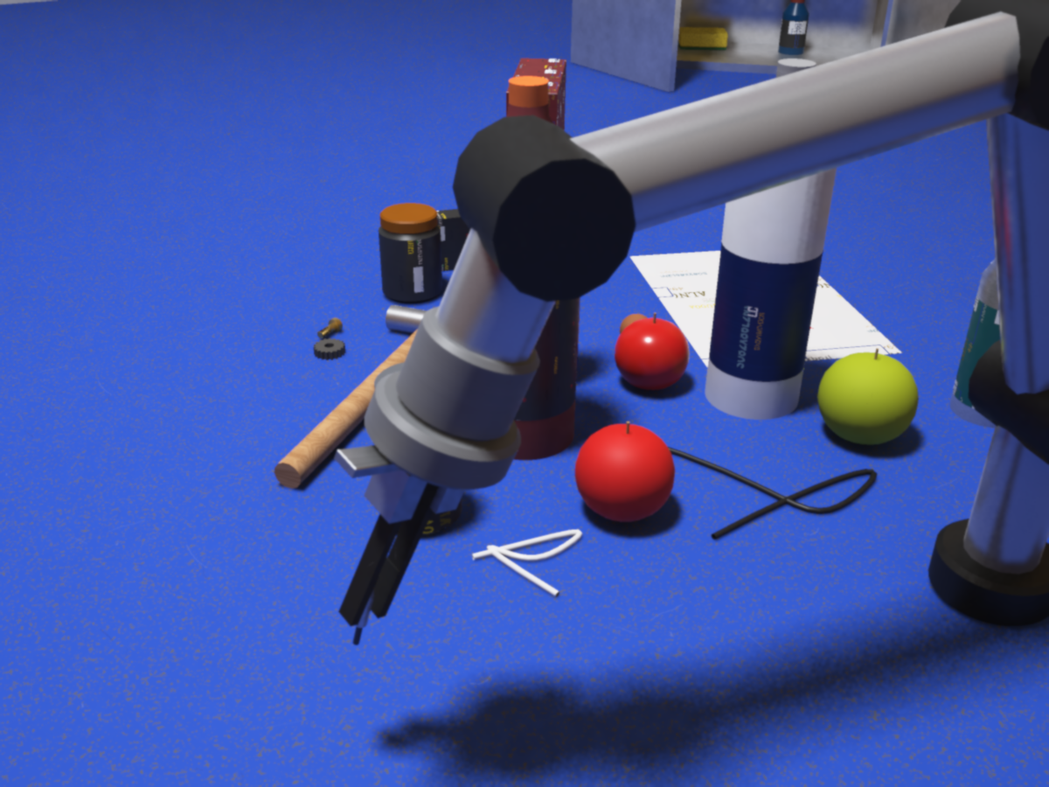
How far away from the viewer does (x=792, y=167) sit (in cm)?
48.2

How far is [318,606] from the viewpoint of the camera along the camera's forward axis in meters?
0.720

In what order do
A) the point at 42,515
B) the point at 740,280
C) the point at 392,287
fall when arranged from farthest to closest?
the point at 392,287 > the point at 740,280 > the point at 42,515

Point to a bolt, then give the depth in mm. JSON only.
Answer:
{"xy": [331, 327], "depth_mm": 1079}

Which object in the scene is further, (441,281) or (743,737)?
(441,281)

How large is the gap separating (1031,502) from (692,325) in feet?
1.594

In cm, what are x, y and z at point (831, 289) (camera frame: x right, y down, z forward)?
(36.0, -12.1, 119.7)

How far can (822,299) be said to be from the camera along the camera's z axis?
117.4cm

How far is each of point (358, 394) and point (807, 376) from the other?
0.440 meters

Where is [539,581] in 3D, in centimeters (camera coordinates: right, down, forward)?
(1.1, 13.5, 73.8)

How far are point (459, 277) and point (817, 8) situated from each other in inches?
82.57

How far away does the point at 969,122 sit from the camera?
20.29 inches

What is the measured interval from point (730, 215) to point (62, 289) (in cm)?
77.2

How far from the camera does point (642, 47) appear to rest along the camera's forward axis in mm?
2029

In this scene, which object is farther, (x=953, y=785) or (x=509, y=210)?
(x=953, y=785)

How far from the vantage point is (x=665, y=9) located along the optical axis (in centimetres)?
194.8

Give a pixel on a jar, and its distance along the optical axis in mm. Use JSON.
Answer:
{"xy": [410, 253], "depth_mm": 1118}

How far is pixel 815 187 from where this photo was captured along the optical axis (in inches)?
32.94

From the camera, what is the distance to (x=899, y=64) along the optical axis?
1.601 feet
